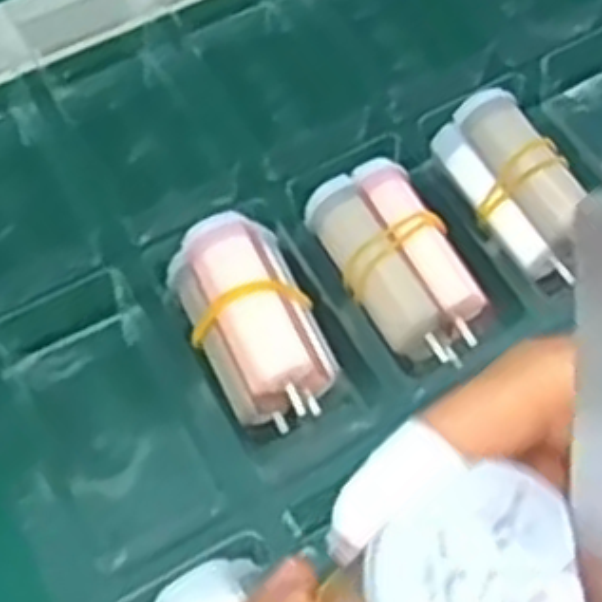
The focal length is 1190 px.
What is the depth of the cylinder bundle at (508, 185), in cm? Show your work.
Endpoints: (453, 114), (570, 281)
Physical span ≈ 6.9 cm
Span in pixels = √((570 − 453)² + (281 − 114)²) = 204 px
Depth = focal length × physical span / span in pixels = 1190 × 6.9 / 204 = 40.2 cm
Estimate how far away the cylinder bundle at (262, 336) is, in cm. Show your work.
Endpoints: (200, 221), (311, 416)
Physical span ≈ 7.1 cm
Span in pixels = √((311 − 200)² + (416 − 221)²) = 224 px
Depth = focal length × physical span / span in pixels = 1190 × 7.1 / 224 = 37.7 cm
